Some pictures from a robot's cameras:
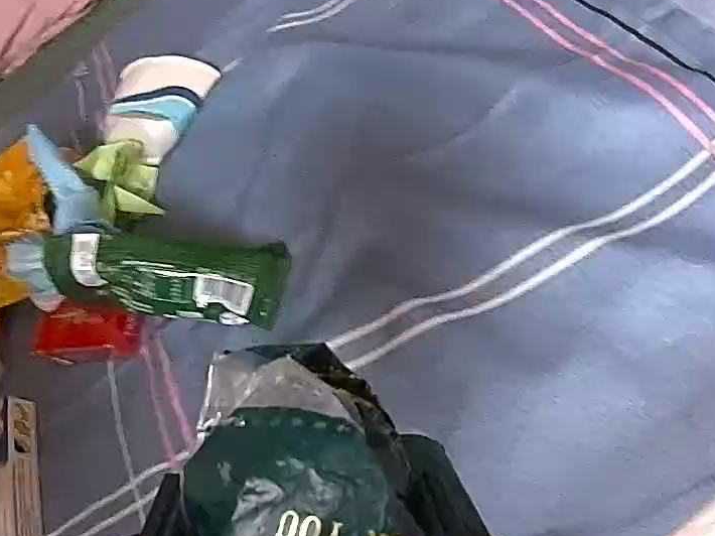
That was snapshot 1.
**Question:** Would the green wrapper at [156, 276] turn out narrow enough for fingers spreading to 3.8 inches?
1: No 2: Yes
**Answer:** 2

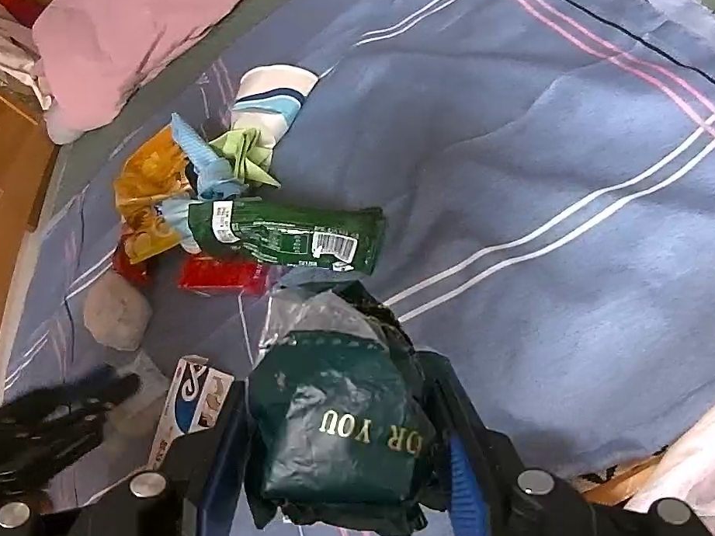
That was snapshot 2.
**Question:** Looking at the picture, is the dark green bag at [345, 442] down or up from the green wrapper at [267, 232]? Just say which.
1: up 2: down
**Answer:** 2

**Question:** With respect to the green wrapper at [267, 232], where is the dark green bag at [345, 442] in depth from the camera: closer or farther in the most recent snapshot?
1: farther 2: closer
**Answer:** 2

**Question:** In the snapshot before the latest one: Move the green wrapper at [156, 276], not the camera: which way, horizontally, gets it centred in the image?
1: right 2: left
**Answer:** 1

